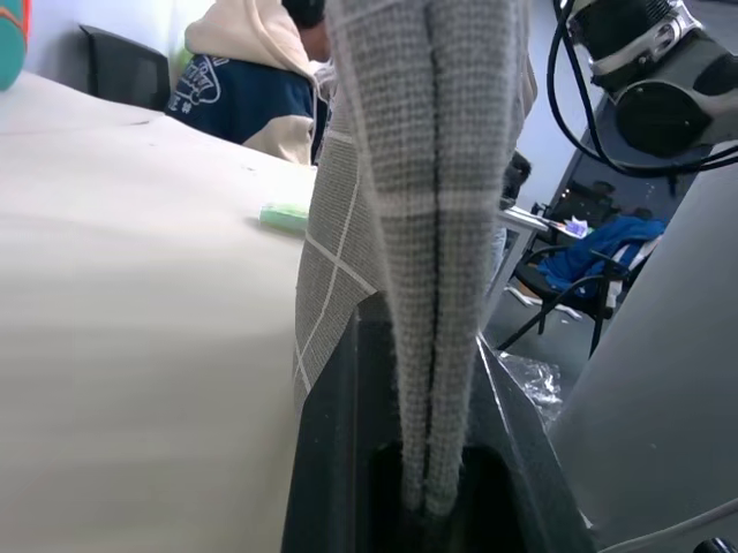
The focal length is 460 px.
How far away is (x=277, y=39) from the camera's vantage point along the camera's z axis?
0.91 meters

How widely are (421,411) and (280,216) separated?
0.33 meters

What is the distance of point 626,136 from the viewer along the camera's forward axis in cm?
33.6

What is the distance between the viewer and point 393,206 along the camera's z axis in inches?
2.39

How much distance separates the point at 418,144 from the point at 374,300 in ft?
0.11

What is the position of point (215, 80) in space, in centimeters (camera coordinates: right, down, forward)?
(-30.5, -40.1, 91.1)

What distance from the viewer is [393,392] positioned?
0.06m

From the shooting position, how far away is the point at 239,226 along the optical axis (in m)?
0.36

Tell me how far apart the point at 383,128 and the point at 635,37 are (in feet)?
1.08

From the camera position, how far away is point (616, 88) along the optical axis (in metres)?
0.32

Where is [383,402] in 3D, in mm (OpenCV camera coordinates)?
(2, 17, 63)

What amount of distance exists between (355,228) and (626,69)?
0.30 meters

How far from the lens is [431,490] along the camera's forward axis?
58mm

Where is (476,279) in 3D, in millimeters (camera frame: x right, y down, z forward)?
(14, 0, 60)

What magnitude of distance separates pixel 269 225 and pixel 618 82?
0.921 feet

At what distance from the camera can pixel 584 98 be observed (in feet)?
1.17

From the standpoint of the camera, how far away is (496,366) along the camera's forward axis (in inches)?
2.75
